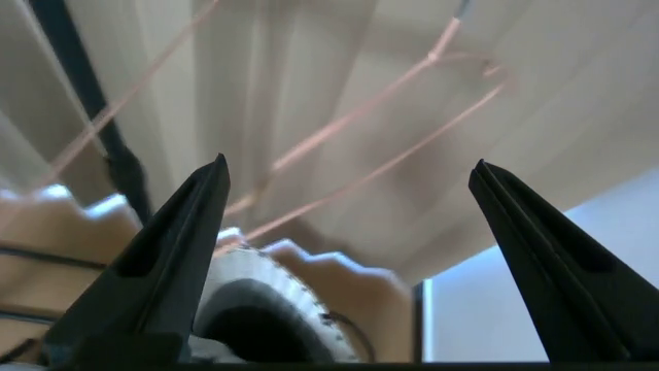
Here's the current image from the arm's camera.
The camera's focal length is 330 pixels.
Query: What's the depth to the surface at <209, 328>? No need to be exact.
Result: 796 mm
Query: What's the camera's distance to the surface at <434, 278>? No need to be exact.
Result: 1128 mm
Query: Checking: how far is the surface at <434, 278> from the surface at <144, 29>? No need to be exact.
Result: 1040 mm
Query: Please report the distance between the lens and the surface at <144, 29>. No need to be exact.
Result: 472 mm
Query: Would you say the surface at <165, 62> or the surface at <340, 177> is farther from the camera?
Result: the surface at <340, 177>
